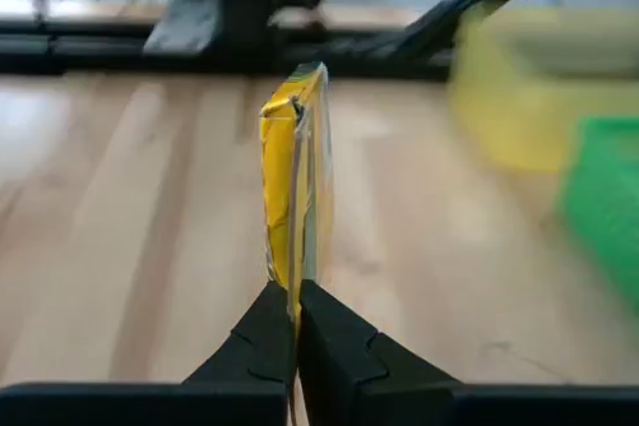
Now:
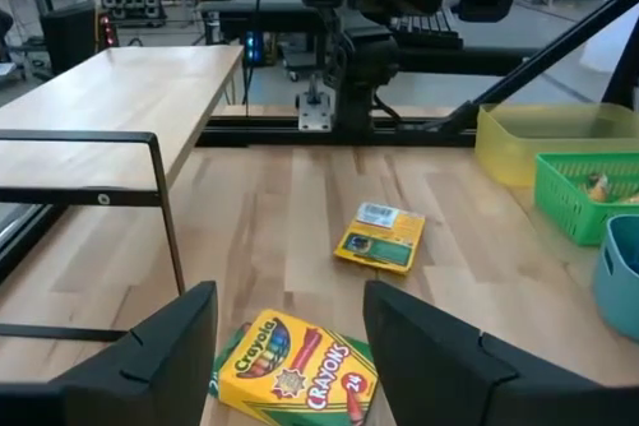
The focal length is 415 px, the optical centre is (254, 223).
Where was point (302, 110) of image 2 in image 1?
[173, 7]
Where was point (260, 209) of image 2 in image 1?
[13, 227]
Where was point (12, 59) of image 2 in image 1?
out of view
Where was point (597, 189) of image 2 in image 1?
out of view
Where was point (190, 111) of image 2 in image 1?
out of view
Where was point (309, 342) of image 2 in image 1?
out of view
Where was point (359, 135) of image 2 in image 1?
[255, 57]
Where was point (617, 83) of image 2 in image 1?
out of view
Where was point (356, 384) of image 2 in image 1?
out of view
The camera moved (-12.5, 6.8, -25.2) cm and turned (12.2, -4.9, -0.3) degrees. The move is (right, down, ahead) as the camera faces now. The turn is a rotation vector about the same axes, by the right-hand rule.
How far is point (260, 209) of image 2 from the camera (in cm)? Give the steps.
Match in image 1: (13, 227)
Lens distortion: small
Corrected for the turn = (13, 227) rotated by (-12.2, 4.9, 0.3) degrees = (53, 314)
Parallax in x = 53 - 260 = -207 px
Pixels from centre = 53 - 254 = -201 px
Depth = (focal length * move right - pixels from centre * move ahead) / parallax = (415 * (-12.5) - (-201) * (-25.2)) / (-207) = (-5187.5 - 5065.2) / (-207) = -10252.7 / (-207) = 49.5 cm
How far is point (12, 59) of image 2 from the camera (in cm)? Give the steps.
Match in image 1: out of view, so can't triangulate
Estimated depth ≈ 384.7 cm
